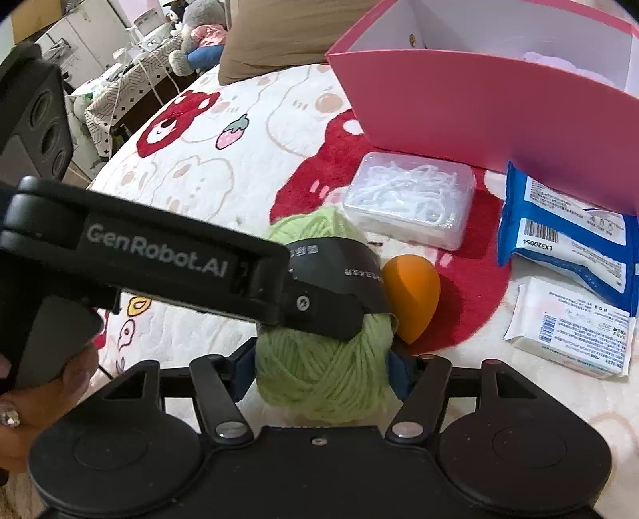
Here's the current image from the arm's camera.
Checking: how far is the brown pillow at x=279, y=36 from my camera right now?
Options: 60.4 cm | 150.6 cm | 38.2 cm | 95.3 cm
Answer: 38.2 cm
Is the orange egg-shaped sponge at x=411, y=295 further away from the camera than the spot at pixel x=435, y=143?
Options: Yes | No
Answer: No
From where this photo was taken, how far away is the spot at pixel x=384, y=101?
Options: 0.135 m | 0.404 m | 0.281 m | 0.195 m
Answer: 0.195 m
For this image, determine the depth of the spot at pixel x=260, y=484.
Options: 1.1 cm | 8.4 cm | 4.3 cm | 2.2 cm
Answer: 4.3 cm
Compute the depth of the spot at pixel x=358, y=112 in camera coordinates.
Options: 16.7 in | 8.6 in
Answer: 8.6 in
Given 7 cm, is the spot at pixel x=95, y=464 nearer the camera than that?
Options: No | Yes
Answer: Yes
